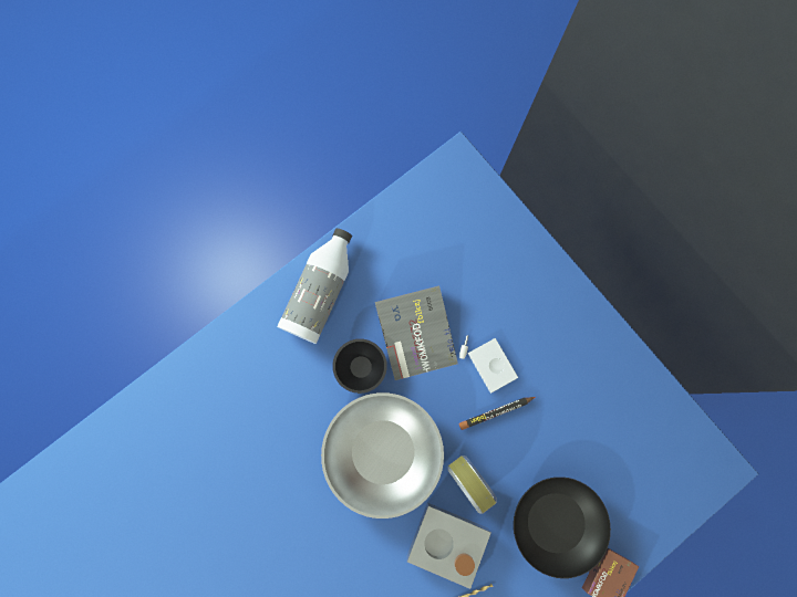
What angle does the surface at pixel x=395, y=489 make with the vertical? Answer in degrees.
60
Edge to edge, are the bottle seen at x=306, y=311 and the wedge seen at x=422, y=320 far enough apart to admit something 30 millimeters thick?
Yep.
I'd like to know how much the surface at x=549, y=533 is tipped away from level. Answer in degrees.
0
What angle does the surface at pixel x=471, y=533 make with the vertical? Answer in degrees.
90
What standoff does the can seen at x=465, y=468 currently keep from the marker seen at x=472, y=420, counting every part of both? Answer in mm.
43
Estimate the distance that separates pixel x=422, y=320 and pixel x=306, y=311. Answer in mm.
185
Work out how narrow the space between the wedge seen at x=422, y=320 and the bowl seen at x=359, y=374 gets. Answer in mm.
14
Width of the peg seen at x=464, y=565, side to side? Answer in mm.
29
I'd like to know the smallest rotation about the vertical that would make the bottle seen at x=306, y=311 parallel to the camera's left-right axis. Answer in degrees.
67
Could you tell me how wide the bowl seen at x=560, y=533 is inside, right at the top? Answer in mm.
144
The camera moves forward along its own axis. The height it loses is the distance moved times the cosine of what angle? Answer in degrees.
9
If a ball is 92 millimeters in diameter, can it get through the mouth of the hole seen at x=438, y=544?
Nope.
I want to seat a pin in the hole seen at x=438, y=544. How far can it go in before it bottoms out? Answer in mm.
18
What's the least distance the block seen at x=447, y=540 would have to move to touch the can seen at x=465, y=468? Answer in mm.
20
